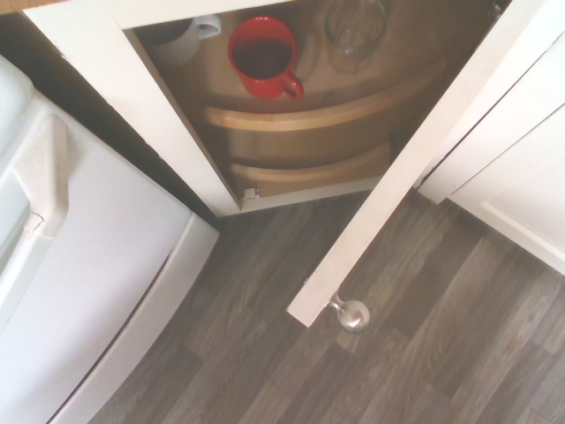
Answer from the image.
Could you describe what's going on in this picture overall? This is a downward view of a kitchen corner with a cream-coloured cabinet and a grey wood-look floor. Inside the cabinet are curved wooden-edged shelves holding a red mug, a pale mug and a clear glass. A white appliance with a handle stands on the left.
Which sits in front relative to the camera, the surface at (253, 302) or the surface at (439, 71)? The surface at (439, 71)
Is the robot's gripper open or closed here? No gripper is visible in the photo, so I can't tell.
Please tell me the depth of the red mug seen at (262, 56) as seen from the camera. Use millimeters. 745 millimetres
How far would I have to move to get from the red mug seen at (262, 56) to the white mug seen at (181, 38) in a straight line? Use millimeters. 113 millimetres
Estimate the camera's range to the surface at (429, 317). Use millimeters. 1128 millimetres
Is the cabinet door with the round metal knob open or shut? Open
